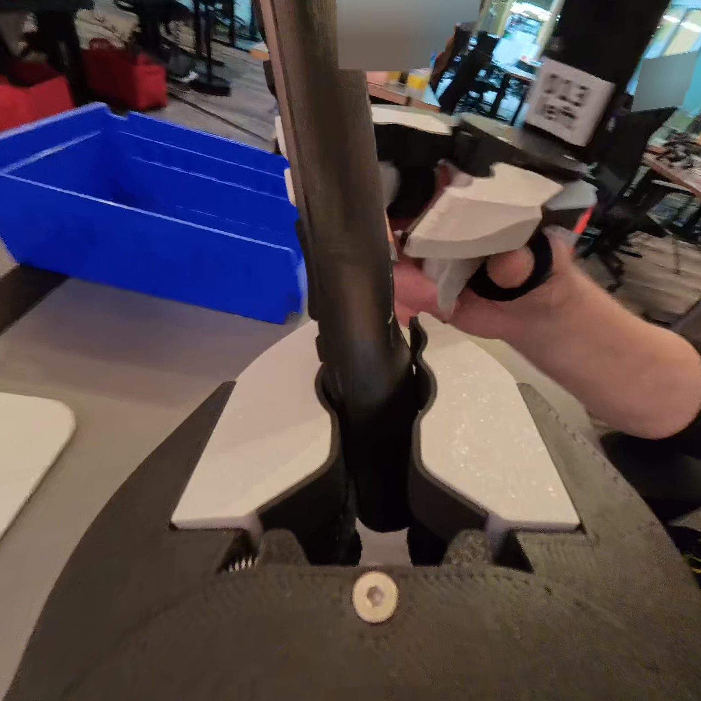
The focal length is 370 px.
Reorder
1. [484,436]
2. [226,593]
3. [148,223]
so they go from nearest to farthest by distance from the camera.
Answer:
[226,593]
[484,436]
[148,223]

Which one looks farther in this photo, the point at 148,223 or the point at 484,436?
the point at 148,223

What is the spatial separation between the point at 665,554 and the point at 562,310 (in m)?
0.226

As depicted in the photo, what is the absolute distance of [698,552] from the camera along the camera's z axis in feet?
1.061

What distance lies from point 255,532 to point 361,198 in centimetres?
6.6

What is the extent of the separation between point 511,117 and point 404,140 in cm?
593.9

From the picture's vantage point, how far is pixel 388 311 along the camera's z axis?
84 millimetres

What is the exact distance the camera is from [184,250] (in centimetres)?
33.9

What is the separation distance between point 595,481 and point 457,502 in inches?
1.04

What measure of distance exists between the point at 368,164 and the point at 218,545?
75 millimetres

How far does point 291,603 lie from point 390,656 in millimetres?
14

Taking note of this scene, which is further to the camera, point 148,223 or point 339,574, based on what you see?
point 148,223

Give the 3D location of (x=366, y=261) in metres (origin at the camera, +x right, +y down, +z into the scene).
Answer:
(0.004, -0.019, 0.078)

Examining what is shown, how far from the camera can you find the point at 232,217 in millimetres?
520

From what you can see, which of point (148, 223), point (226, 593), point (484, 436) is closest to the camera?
point (226, 593)

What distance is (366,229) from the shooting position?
7.7cm

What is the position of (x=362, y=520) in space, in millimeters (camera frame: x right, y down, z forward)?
(4, 46, 100)

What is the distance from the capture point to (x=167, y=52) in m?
3.326

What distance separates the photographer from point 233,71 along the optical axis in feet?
13.786

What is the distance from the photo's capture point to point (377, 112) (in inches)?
6.36

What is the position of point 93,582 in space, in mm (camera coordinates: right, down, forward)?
(-38, 34, 58)

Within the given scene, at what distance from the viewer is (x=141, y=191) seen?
50.9 cm
